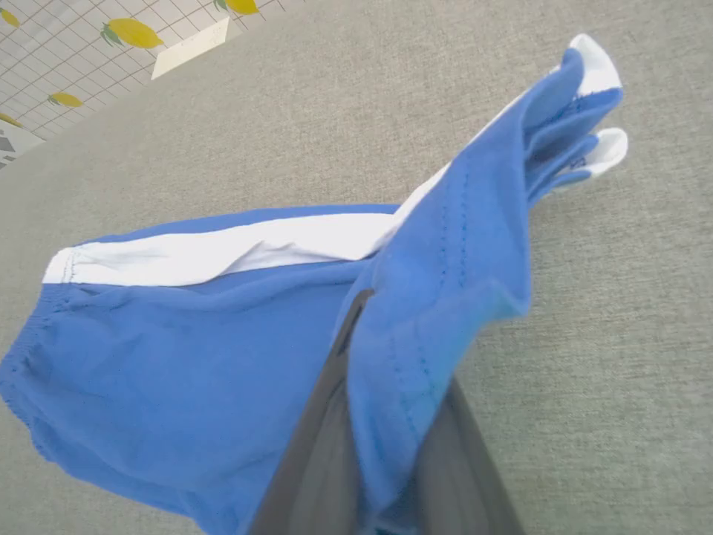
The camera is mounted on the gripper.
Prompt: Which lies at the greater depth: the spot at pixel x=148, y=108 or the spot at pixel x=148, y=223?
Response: the spot at pixel x=148, y=108

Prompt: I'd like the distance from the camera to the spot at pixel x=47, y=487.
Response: 9.5 inches

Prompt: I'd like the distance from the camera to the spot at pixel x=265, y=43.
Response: 11.4 inches

